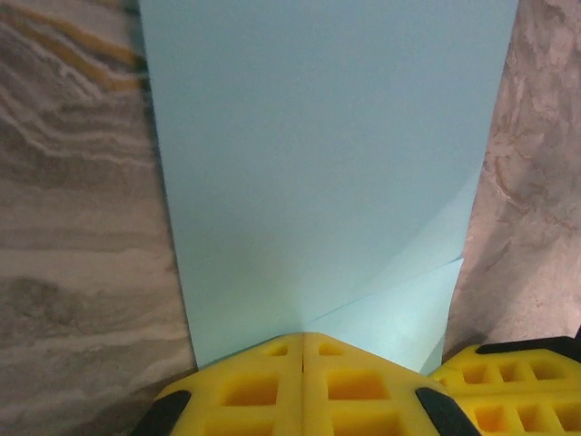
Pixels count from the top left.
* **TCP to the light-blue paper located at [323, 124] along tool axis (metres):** 0.013
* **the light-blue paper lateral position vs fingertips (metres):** right: 0.005
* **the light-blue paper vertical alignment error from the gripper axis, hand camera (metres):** up: 0.056
